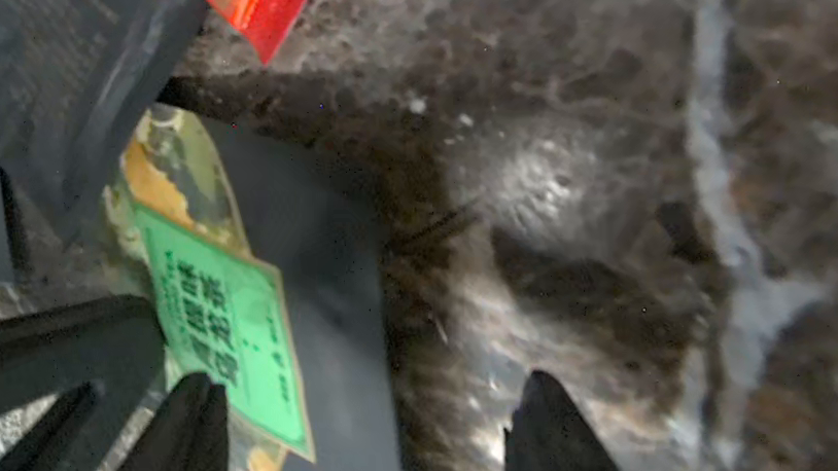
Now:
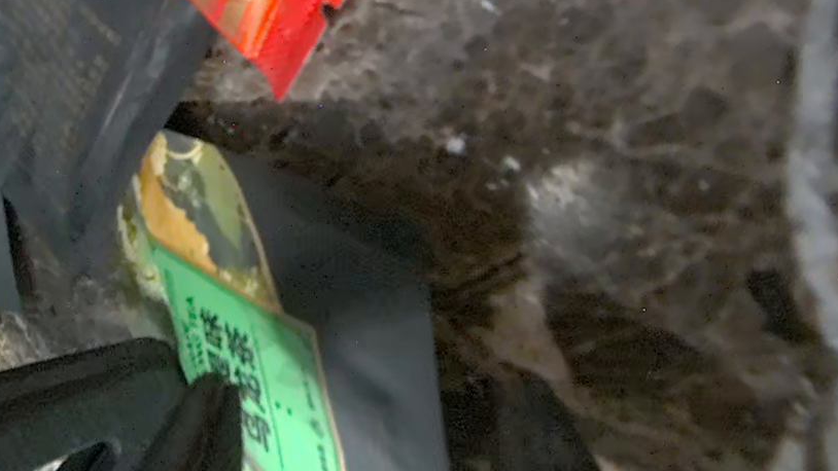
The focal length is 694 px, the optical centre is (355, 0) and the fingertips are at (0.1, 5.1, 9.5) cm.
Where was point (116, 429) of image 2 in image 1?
[100, 371]
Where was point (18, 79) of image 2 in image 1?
[19, 57]
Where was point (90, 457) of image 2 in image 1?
[75, 397]
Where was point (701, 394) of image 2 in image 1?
[623, 313]
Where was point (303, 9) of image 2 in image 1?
out of view
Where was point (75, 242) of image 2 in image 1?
[69, 209]
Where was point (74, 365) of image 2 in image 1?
[61, 317]
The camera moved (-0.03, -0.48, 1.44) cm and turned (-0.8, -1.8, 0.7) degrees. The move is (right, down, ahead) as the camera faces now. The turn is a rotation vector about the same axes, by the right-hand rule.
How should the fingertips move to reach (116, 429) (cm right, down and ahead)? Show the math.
Same point in image 1: (100, 371)
Lens distortion: small
With the camera's turn undone = (100, 371) rotated by (0.8, 1.8, -0.7) degrees = (131, 358)
Disparity in y = 358 − 429 = -71 px
Pixels from centre = 358 − 0 = 358 px
Depth = (focal length × move down − pixels from centre × move ahead) / disparity = (694 × (-0.48) − 358 × 1.44) / (-71) = (-333.12 − 515.52) / (-71) = -848.64 / (-71) = 12.0 cm
Right of the camera ≈ -4.1 cm
Down from the camera ≈ 6.9 cm
From the fingertips = (right, down, depth) − fingertips = (-4.1, 6.9, 12.0) − (0.1, 5.1, 9.5) = (-4.2, 1.8, 2.5) cm
Between the fingers? no
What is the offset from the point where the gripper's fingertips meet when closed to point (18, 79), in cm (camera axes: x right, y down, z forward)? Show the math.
Same point in image 1: (19, 57)
Lens distortion: small
With the camera's turn undone = (19, 57) rotated by (0.8, 1.8, -0.7) degrees = (47, 50)
Disparity in x = 47 − 18 = 29 px
Pixels from centre = 47 − 355 = -308 px
Depth = (focal length × move right − pixels from centre × move ahead) / disparity = (694 × (-0.03) − (-308) × 1.44) / 29 = (-20.82 − (-443.52)) / 29 = 422.7 / 29 = 14.6 cm
Right of the camera ≈ -7.1 cm
Down from the camera ≈ 1.5 cm
From the fingertips = (right, down, depth) − fingertips = (-7.1, 1.5, 14.6) − (0.1, 5.1, 9.5) = (-7.2, -3.6, 5.1) cm
Between the fingers? no
